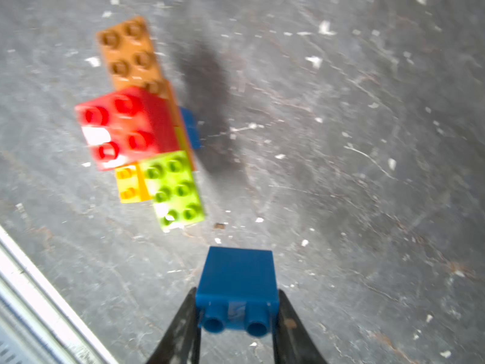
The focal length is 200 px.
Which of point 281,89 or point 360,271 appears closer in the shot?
point 281,89

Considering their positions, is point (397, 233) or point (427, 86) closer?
point (427, 86)

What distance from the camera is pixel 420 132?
0.602ft

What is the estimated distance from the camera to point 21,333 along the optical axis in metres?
0.240

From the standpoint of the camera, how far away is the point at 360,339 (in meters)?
0.223

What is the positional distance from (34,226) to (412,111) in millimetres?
390

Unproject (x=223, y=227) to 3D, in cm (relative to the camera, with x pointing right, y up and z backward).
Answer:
(-2.0, -4.3, -20.7)

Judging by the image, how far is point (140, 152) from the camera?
9.8cm

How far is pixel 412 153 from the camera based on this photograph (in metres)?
0.187

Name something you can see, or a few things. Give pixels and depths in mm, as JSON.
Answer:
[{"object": "flat brown studded plate", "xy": [129, 53], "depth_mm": 128}, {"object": "blue brick", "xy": [238, 274], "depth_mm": 88}, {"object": "lime plate", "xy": [177, 189], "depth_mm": 140}, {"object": "chunky glossy red square brick", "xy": [126, 126], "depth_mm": 97}]

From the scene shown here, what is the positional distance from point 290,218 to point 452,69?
0.179 m

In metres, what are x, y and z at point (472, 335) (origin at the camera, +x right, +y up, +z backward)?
(0.240, -0.149, -0.216)

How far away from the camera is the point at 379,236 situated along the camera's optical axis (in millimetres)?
202

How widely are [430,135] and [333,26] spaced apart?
0.403 ft

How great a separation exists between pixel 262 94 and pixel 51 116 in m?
0.205

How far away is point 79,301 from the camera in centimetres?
23.1

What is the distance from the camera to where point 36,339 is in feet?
0.791
